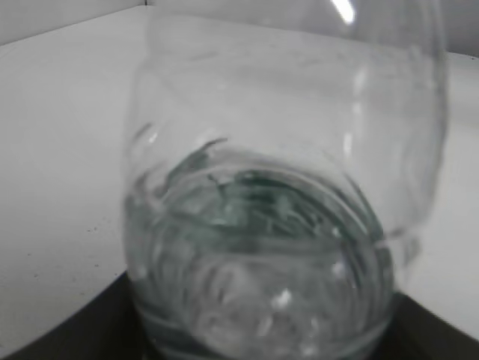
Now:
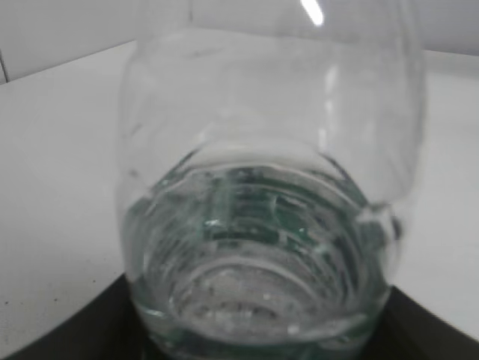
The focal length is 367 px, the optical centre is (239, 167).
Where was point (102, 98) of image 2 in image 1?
[52, 84]
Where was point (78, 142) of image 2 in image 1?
[24, 131]
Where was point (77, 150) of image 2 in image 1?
[23, 140]
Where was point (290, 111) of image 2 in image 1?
[248, 102]
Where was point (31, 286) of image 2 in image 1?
out of view
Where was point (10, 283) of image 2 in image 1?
out of view
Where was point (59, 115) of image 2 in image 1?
[4, 101]
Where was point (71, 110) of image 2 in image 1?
[18, 96]
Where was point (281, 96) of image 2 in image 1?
[239, 86]
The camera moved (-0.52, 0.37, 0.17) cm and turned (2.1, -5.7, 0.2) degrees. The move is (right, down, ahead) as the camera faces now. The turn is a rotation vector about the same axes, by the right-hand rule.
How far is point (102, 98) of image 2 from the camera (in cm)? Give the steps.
In image 1: (52, 84)
Lens distortion: small
Corrected for the turn = (52, 84) rotated by (-2.1, 5.7, -0.2) degrees = (97, 102)
Shift in x = 97 - 102 = -5 px, too small to triangulate
Depth ≈ 37.0 cm
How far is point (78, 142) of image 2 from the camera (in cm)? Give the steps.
In image 1: (24, 131)
Lens distortion: small
Corrected for the turn = (24, 131) rotated by (-2.1, 5.7, -0.2) degrees = (71, 147)
Shift in x = 71 - 78 = -7 px, too small to triangulate
Depth ≈ 28.9 cm
